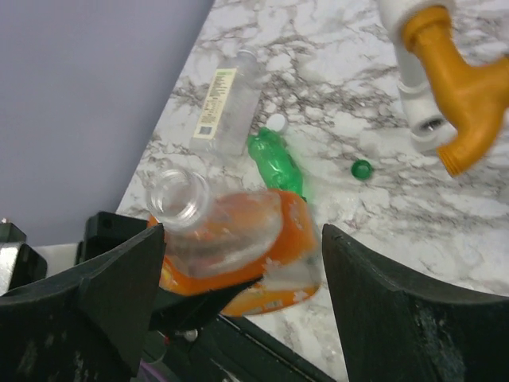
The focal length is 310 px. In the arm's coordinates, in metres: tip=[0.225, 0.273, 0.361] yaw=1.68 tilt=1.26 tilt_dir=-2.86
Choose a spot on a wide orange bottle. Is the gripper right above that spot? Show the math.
Wide orange bottle: at (228, 239)
Spot straight below the gripper: (264, 241)
Offset right in the picture ≈ -0.015 m
Offset up in the picture ≈ 0.001 m
Picture right, in the arm's axes = (cos(yaw), sin(yaw)) = (cos(1.68), sin(1.68)) = (-0.109, 0.994)
Picture up, in the arm's axes = (-sin(yaw), cos(yaw)) = (-0.994, -0.109)
Move = offset right * picture right + offset up * picture up = -0.015 * (-0.109, 0.994) + 0.001 * (-0.994, -0.109) = (0.001, -0.015) m
New position = tip + move = (0.225, 0.273) + (0.001, -0.015) = (0.226, 0.258) m
Distance to move = sqrt(0.001^2 + (-0.015)^2) = 0.015 m
Lined up (within 0.02 m)? 0.015 < 0.02, so yes
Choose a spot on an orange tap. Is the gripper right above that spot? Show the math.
Orange tap: at (471, 93)
Spot straight below the gripper: (264, 241)
Offset right in the picture ≈ 0.110 m
Offset up in the picture ≈ 0.070 m
Picture right, in the arm's axes = (cos(yaw), sin(yaw)) = (cos(1.68), sin(1.68)) = (-0.109, 0.994)
Picture up, in the arm's axes = (-sin(yaw), cos(yaw)) = (-0.994, -0.109)
Move = offset right * picture right + offset up * picture up = 0.110 * (-0.109, 0.994) + 0.070 * (-0.994, -0.109) = (-0.082, 0.102) m
New position = tip + move = (0.225, 0.273) + (-0.082, 0.102) = (0.143, 0.375) m
Distance to move = sqrt((-0.082)^2 + 0.102^2) = 0.131 m
Lined up (within 0.02 m)? 0.131 >= 0.02, so no
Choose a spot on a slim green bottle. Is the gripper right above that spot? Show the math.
Slim green bottle: at (280, 173)
Spot straight below the gripper: (264, 241)
Offset right in the picture ≈ -0.108 m (measured in the arm's xy plane; from this camera angle, the point appears right of the landing spot)
Offset up in the picture ≈ 0.165 m
Picture right, in the arm's axes = (cos(yaw), sin(yaw)) = (cos(1.68), sin(1.68)) = (-0.109, 0.994)
Picture up, in the arm's axes = (-sin(yaw), cos(yaw)) = (-0.994, -0.109)
Move = offset right * picture right + offset up * picture up = -0.108 * (-0.109, 0.994) + 0.165 * (-0.994, -0.109) = (-0.152, -0.125) m
New position = tip + move = (0.225, 0.273) + (-0.152, -0.125) = (0.073, 0.148) m
Distance to move = sqrt((-0.152)^2 + (-0.125)^2) = 0.197 m
Lined up (within 0.02 m)? 0.197 >= 0.02, so no
